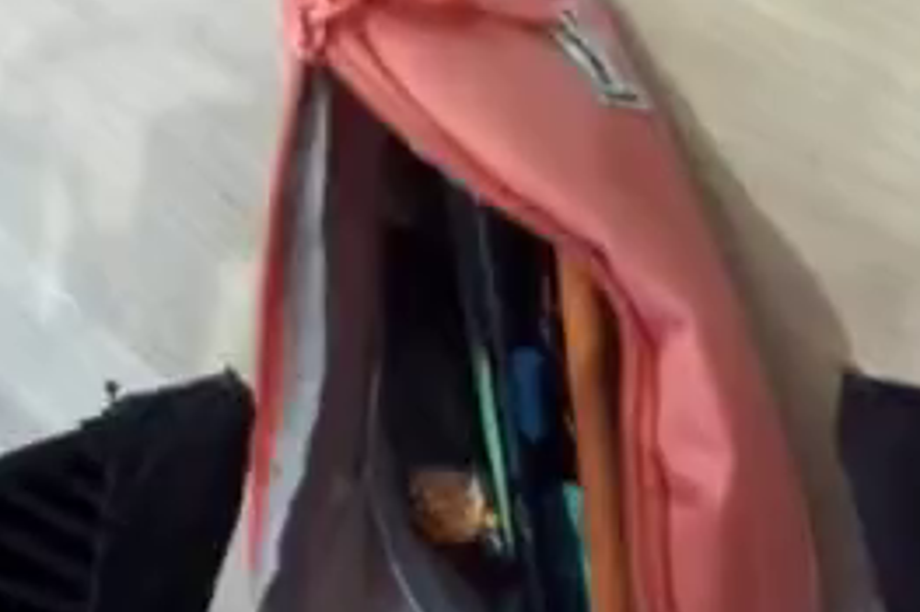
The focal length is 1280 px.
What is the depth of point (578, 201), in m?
0.265
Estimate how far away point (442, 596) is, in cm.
31.0
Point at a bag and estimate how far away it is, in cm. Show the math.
Pixel: (477, 141)
Edges: (259, 344), (766, 372)
Apparent span = sqrt((766 - 259)^2 + (372 - 344)^2) = 508 px
Physical span ≈ 11.1 cm
Depth = focal length * physical span / apparent span = 1280 * 11.1 / 508 = 28.0 cm
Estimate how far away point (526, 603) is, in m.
0.316
